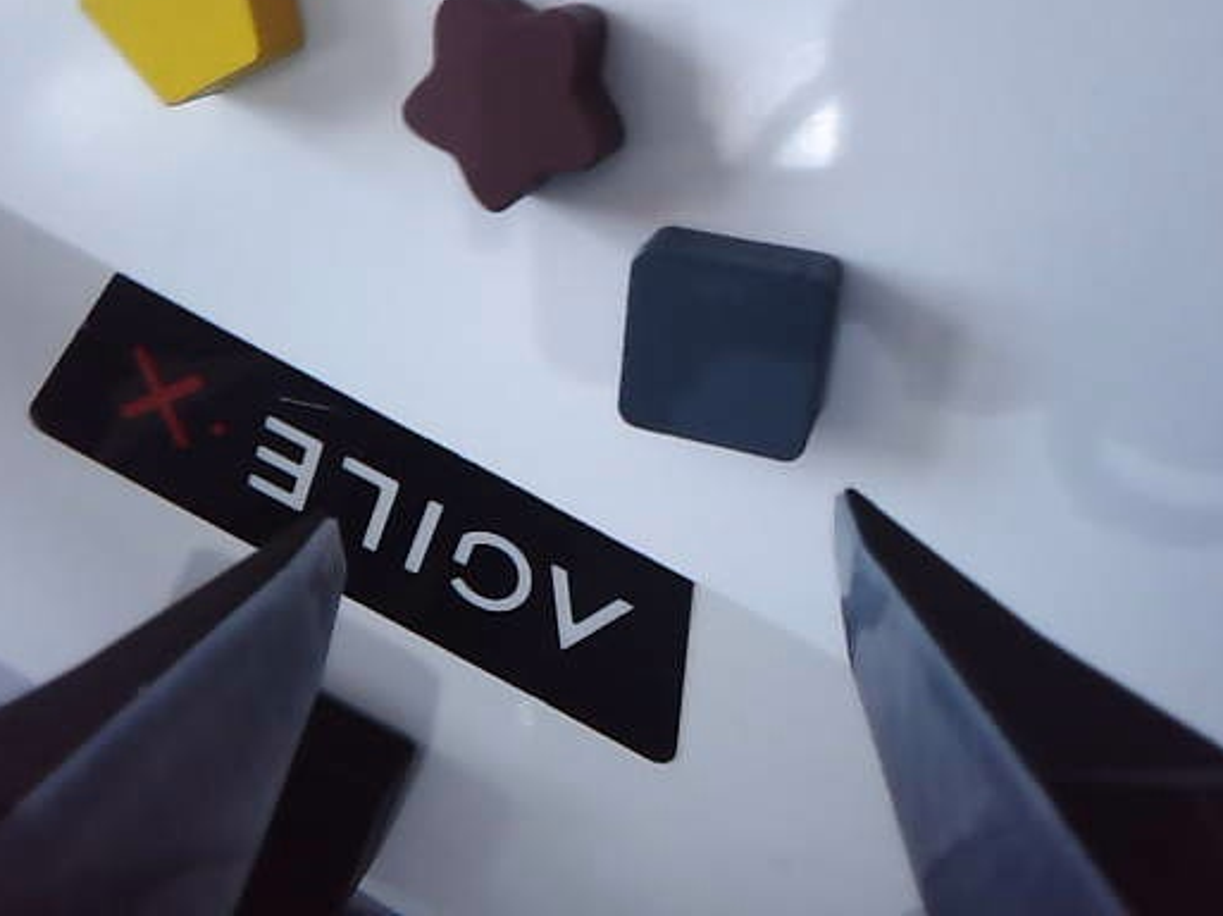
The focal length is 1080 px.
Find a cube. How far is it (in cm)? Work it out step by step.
Location: (730, 342)
Edge pixels: (625, 324), (832, 362)
Size in the image = √((832 - 625)² + (362 - 324)²) = 210 px
Physical size ≈ 3.2 cm
Distance from the camera = focal length × physical size / size in the image = 1080 × 3.2 / 210 = 16.5 cm
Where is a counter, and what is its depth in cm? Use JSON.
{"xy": [1112, 201], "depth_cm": 15.1}
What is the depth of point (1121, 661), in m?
0.182
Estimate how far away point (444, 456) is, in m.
0.255
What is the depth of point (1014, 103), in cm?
14.9
